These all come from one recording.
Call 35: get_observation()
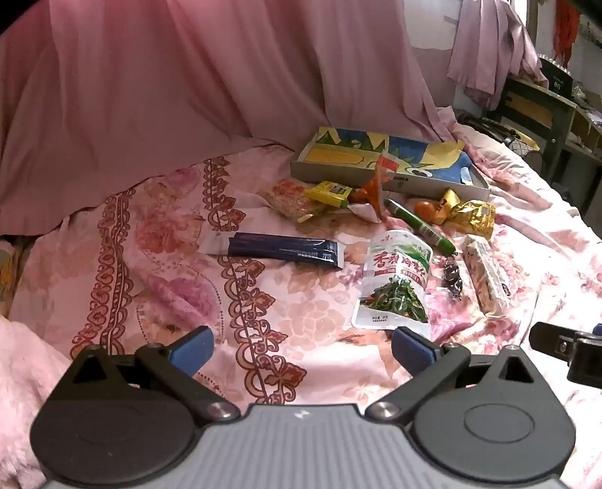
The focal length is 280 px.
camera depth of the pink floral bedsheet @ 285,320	0.274 m
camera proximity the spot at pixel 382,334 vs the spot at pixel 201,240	the spot at pixel 382,334
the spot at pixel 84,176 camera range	0.426 m
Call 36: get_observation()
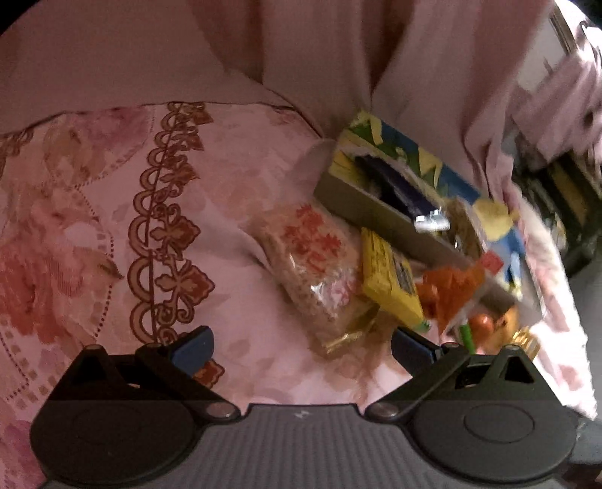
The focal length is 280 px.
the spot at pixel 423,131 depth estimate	0.476 m
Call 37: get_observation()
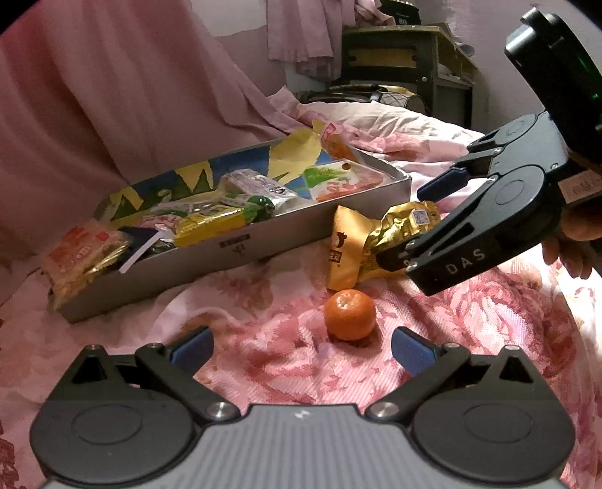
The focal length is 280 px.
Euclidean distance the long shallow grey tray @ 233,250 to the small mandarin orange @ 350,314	0.103 m
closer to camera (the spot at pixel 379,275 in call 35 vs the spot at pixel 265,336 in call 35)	the spot at pixel 265,336 in call 35
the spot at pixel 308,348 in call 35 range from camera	0.247 m
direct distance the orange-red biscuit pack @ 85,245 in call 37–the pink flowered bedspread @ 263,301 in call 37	0.162 m
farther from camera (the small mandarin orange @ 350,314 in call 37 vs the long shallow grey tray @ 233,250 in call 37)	the long shallow grey tray
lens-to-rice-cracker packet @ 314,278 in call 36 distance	0.182 m
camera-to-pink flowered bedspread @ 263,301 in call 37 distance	0.201 m
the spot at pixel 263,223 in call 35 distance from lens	0.381 m
